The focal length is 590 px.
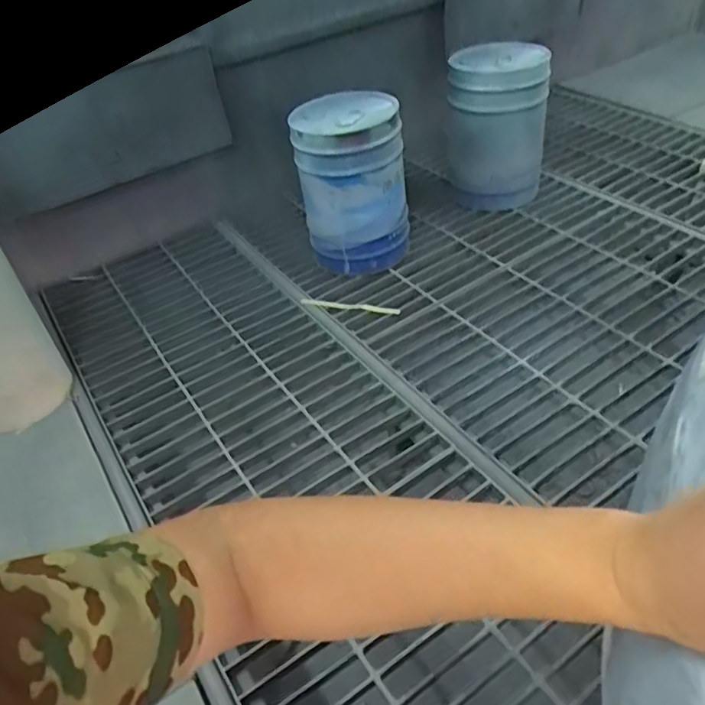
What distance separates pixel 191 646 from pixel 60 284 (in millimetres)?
1579

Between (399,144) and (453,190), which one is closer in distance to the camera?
(399,144)

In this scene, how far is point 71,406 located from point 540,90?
1.35 m

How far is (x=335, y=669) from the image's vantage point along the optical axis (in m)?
0.84

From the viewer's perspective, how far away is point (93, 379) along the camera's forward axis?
1.33 metres

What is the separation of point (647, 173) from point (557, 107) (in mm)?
536

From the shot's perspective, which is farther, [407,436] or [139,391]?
[139,391]

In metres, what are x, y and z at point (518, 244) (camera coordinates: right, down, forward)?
(0.436, -0.284, 1.544)

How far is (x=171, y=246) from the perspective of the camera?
1787 mm

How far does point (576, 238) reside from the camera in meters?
1.53

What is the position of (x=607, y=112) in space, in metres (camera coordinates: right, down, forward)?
(0.898, -0.844, 2.075)

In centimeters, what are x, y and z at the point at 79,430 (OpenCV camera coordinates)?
(-59.9, 17.2, 129.0)

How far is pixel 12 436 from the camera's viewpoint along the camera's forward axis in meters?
1.30

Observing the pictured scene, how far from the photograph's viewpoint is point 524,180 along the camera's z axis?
1642 millimetres

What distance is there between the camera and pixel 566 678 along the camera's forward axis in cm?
80.2

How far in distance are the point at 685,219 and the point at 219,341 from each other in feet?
4.15

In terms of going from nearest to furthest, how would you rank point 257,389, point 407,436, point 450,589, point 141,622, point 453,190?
point 141,622 < point 450,589 < point 407,436 < point 257,389 < point 453,190

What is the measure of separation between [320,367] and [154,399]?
36.4 centimetres

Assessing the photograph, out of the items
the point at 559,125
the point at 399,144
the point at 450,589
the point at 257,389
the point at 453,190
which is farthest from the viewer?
the point at 559,125

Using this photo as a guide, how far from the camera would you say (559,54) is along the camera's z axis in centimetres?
227.5

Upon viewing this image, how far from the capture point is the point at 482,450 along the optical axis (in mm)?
1104

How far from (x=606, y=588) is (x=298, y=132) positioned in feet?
4.34
